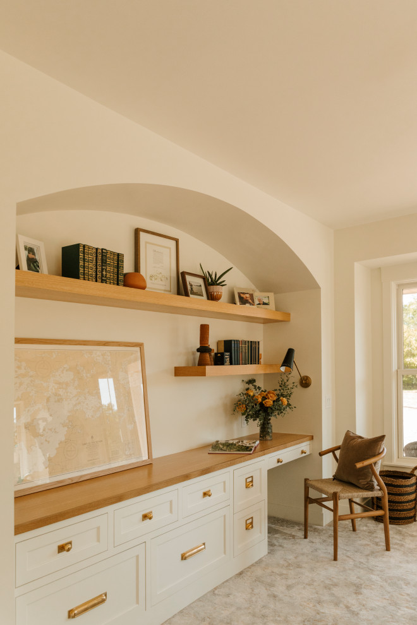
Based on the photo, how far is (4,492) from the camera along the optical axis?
185 centimetres

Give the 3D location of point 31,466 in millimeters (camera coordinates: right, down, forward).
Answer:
(-880, 766, 2320)

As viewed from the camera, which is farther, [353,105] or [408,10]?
[353,105]

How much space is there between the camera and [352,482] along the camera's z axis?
3.54m

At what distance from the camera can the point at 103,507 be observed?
86.4 inches

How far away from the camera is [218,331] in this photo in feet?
12.9

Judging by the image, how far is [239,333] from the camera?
166 inches

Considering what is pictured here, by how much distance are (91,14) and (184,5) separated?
1.15 ft

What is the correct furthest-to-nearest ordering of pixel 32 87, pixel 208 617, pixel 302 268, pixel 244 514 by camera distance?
pixel 302 268 → pixel 244 514 → pixel 208 617 → pixel 32 87

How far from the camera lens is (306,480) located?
372cm

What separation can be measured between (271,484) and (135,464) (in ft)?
6.36

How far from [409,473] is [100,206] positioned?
3.48 meters

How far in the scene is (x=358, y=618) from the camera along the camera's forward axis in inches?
101

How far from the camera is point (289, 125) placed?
2539 millimetres

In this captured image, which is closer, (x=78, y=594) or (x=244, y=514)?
(x=78, y=594)

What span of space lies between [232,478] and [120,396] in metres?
0.95

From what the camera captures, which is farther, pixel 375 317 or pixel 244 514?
pixel 375 317

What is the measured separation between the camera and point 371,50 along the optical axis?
1933 millimetres

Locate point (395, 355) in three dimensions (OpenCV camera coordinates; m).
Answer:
(1.83, 0.42, 4.56)

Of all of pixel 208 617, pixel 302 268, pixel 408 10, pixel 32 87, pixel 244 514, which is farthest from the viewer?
pixel 302 268

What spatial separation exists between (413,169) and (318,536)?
9.47ft

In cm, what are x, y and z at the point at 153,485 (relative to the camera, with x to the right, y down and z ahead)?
(-29, 91, 246)

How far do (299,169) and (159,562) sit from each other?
2.55m
